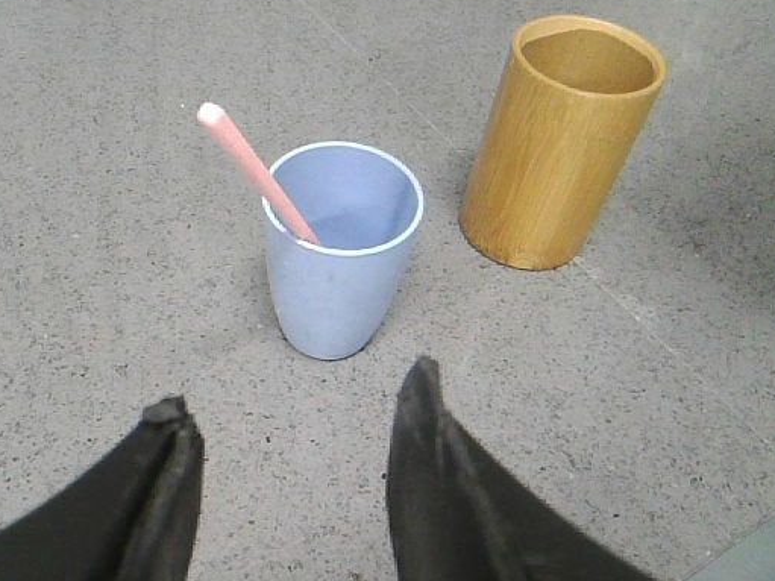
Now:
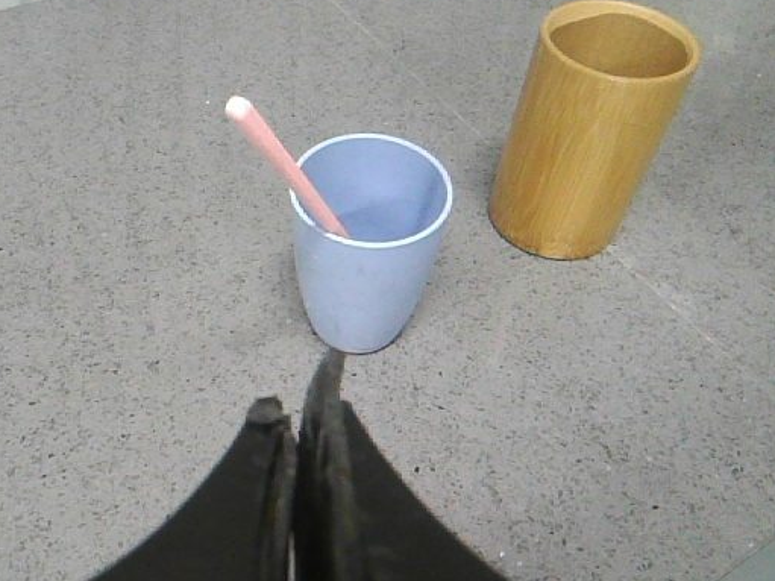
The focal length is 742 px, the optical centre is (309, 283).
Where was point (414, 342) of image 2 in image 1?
[384, 349]
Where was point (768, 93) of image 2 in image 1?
[733, 110]
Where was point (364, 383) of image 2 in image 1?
[334, 389]
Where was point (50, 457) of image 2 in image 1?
[15, 460]
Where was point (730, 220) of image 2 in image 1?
[693, 234]
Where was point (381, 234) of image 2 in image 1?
[352, 242]
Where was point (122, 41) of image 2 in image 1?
[97, 42]
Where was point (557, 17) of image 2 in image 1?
[529, 31]
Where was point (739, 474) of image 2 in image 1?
[697, 483]
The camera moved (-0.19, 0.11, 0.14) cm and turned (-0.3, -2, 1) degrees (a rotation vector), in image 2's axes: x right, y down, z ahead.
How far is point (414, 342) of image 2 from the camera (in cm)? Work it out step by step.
Same point in image 1: (384, 349)
Lens distortion: small
Without the rotation = (384, 349) rotated by (0.3, 2, -1) degrees = (411, 344)
Parallax in x = 411 - 414 = -3 px, too small to triangulate
Estimated depth ≈ 42.6 cm
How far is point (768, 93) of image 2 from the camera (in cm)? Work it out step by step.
Same point in image 1: (733, 110)
Lens distortion: small
Without the rotation = (733, 110) rotated by (0.3, 2, -1) degrees = (765, 94)
Parallax in x = 765 - 768 = -3 px, too small to triangulate
Estimated depth ≈ 58.5 cm
